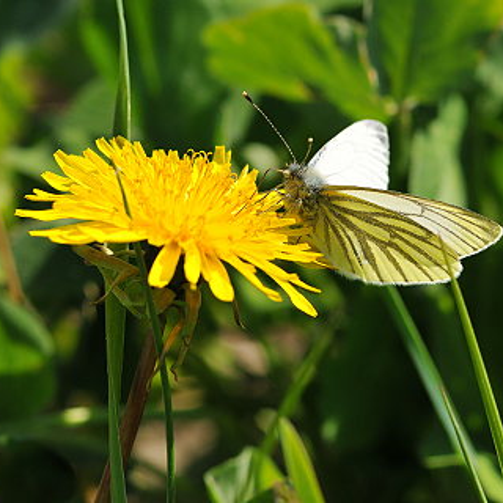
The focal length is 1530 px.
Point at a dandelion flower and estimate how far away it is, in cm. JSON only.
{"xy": [176, 216], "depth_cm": 19.3}
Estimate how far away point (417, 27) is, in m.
0.271
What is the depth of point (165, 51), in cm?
30.0
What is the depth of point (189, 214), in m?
0.194
